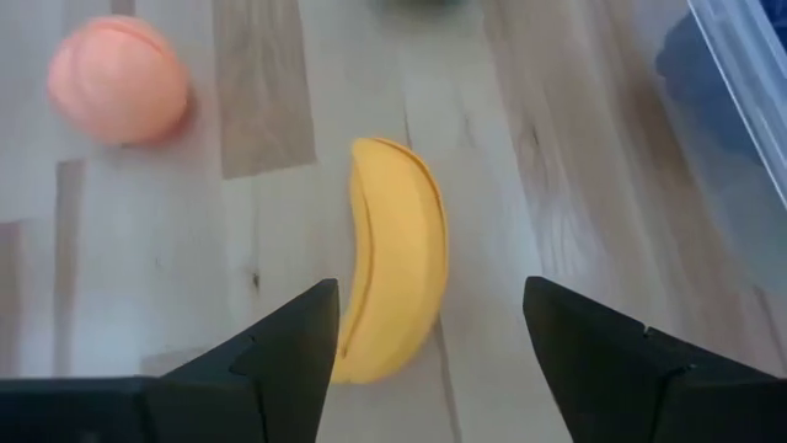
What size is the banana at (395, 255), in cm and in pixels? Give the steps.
Physical span: about 8.5 cm
Opposite edges: (385, 375), (406, 147)
Apparent span = sqrt((406 - 385)^2 + (375 - 147)^2) = 229 px
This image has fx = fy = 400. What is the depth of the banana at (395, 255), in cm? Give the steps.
Depth = focal length * physical span / apparent span = 400 * 8.5 / 229 = 14.8 cm
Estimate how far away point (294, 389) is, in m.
0.07
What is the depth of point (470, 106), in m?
0.18
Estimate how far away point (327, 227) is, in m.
0.18
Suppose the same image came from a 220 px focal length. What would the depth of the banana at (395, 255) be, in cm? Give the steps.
Depth = focal length * physical span / apparent span = 220 * 8.5 / 229 = 8.2 cm
